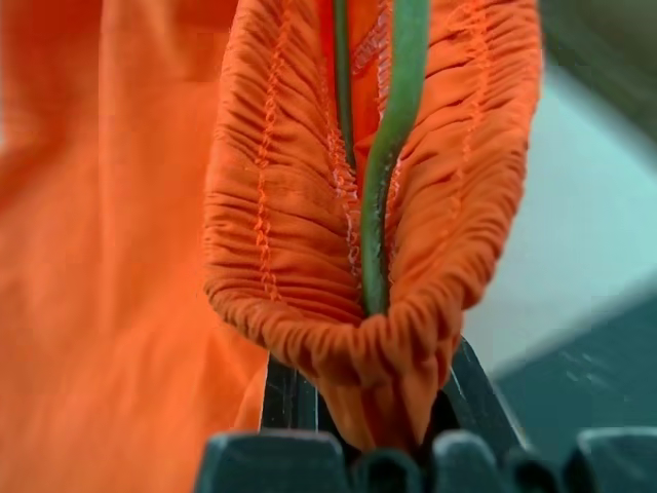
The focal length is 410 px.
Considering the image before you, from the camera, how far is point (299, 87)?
0.10 m

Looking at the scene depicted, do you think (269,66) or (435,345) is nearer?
(435,345)

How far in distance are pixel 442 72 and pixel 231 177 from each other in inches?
1.79

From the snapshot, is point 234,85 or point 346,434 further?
point 234,85

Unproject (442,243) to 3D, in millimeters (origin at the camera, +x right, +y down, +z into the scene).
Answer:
(20, 0, 69)

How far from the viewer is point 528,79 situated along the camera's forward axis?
0.228 feet

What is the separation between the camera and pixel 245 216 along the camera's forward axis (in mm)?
78

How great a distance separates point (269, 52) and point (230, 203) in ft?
0.13

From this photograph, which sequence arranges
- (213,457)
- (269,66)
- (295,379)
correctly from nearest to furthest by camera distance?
(213,457) → (295,379) → (269,66)

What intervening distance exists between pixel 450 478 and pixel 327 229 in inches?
1.87

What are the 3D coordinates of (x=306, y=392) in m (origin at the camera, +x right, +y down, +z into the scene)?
(-0.003, 0.024, 0.064)

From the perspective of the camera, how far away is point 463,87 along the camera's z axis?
75mm

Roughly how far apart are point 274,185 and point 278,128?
0.58 inches

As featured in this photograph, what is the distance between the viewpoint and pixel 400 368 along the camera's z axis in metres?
0.06

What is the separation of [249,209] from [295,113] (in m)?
0.03

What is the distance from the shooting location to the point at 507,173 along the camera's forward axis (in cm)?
6.6

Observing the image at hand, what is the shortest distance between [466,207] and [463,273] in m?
0.01

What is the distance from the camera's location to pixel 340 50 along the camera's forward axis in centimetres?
10.5

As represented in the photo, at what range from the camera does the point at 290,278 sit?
7.3 centimetres

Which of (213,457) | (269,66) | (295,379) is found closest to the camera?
(213,457)

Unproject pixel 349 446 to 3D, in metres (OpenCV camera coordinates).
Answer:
(0.004, 0.031, 0.062)

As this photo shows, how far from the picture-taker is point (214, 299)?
0.228 feet
